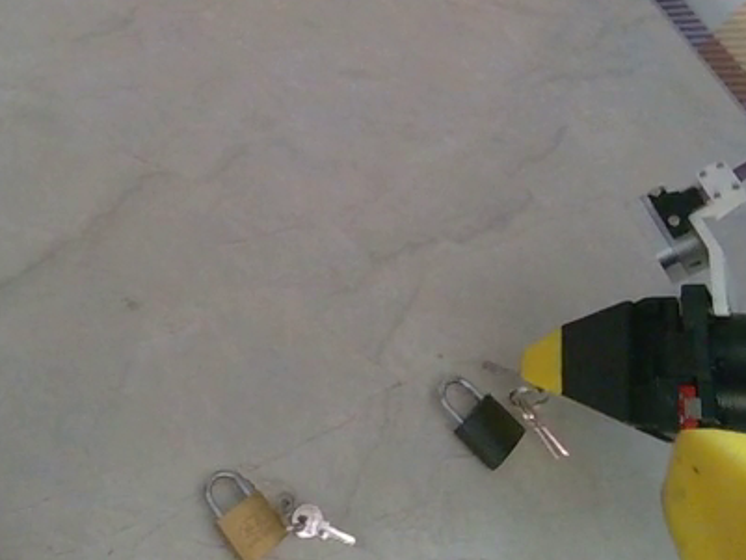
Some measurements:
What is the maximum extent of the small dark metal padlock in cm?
5.0 centimeters
